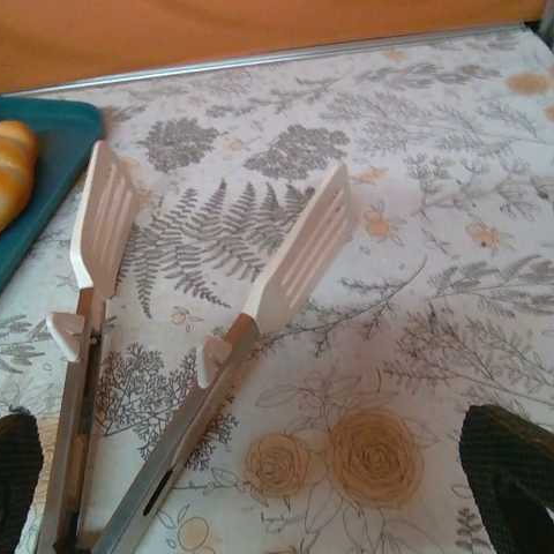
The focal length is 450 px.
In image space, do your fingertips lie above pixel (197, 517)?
Yes.
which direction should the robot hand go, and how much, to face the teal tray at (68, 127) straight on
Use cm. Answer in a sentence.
Depth aside, aligning with the teal tray needs a move of 13.9 centimetres to the left and 2.1 centimetres up.
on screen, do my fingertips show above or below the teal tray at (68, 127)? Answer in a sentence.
In the photo, the fingertips are below the teal tray at (68, 127).
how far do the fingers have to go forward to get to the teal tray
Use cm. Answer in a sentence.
Ignoring sideways offset, the teal tray is ahead of the fingertips along the approach axis by 29.4 centimetres.
